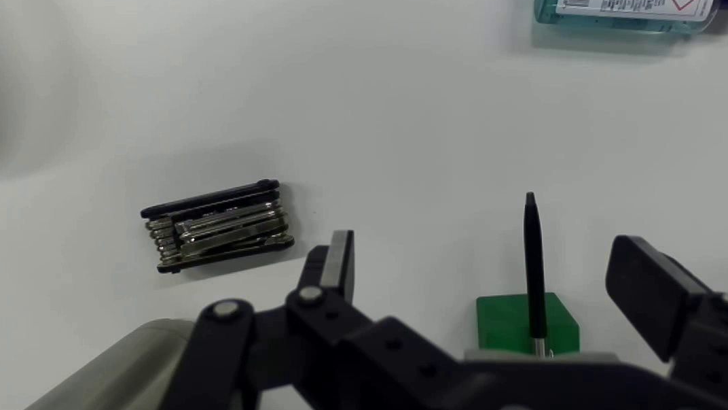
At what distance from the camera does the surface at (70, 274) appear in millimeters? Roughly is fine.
approx. 336 millimeters
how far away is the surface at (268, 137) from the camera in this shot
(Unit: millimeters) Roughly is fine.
approx. 300 millimeters
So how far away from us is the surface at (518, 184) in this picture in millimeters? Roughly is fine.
approx. 286 millimeters
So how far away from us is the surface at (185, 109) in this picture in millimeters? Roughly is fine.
approx. 304 millimeters
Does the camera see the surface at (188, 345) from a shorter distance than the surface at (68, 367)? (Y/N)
Y
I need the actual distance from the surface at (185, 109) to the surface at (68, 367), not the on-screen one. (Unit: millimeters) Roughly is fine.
approx. 213 millimeters
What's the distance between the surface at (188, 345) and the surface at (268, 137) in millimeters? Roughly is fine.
approx. 215 millimeters
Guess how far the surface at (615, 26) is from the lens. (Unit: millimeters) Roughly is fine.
approx. 248 millimeters
